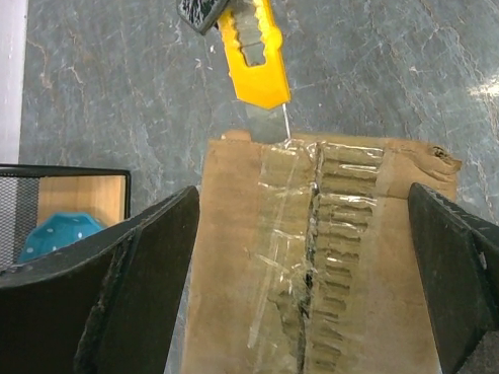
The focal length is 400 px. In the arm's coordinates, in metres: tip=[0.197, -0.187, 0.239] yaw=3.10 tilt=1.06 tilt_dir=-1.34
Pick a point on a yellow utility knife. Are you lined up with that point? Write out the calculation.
Yellow utility knife: pixel (253, 39)
Going straight down, the gripper lands at: (316, 195)
Error right in the image: about -0.018 m
Error up in the image: about 0.061 m
Image right, in the arm's axes = (cos(yaw), sin(yaw)) = (cos(3.10), sin(3.10)) = (-0.999, 0.042)
Image up, in the arm's axes = (-sin(yaw), cos(yaw)) = (-0.042, -0.999)
Move = error right * image right + error up * image up = -0.018 * (-0.999, 0.042) + 0.061 * (-0.042, -0.999) = (0.015, -0.062) m
New position = tip + move = (0.197, -0.187) + (0.015, -0.062) = (0.212, -0.249) m
Distance to move = sqrt(0.015^2 + (-0.062)^2) = 0.064 m
Lined up (within 0.02 m)? 0.064 >= 0.02, so no
